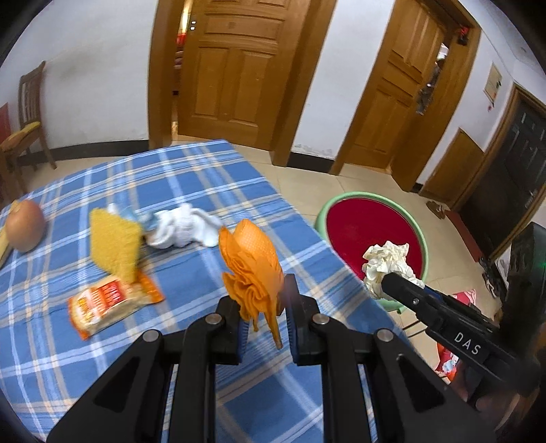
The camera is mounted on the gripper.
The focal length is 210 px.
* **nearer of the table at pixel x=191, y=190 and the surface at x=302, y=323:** surface at x=302, y=323
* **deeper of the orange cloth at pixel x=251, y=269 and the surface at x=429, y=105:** surface at x=429, y=105
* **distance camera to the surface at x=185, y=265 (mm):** 207
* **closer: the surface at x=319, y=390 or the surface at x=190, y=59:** surface at x=319, y=390
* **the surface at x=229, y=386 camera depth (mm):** 135
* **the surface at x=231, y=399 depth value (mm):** 127
